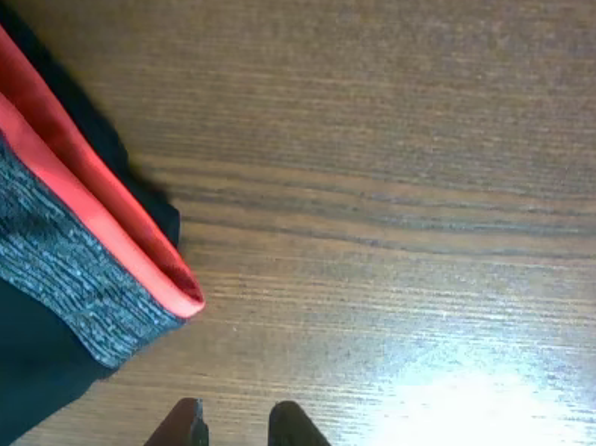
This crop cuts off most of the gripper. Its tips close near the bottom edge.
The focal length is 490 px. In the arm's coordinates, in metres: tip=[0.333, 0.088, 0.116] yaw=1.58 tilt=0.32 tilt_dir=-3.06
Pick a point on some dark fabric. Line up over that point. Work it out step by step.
Dark fabric: pixel (96, 127)
Going straight down, the gripper lands at: (242, 291)
Gap right in the image: about -0.063 m
Gap up in the image: about 0.071 m
Image right, in the arm's axes = (cos(yaw), sin(yaw)) = (cos(1.58), sin(1.58)) = (-0.009, 1.000)
Image up, in the arm's axes = (-sin(yaw), cos(yaw)) = (-1.000, -0.009)
Move = gap right * image right + gap up * image up = -0.063 * (-0.009, 1.000) + 0.071 * (-1.000, -0.009) = (-0.070, -0.064) m
Goal = tip + move = (0.333, 0.088) + (-0.070, -0.064) = (0.263, 0.024) m
Distance to move = sqrt((-0.070)^2 + (-0.064)^2) = 0.095 m
Lined up to begin with (within 0.02 m)? 0.095 >= 0.02, so no
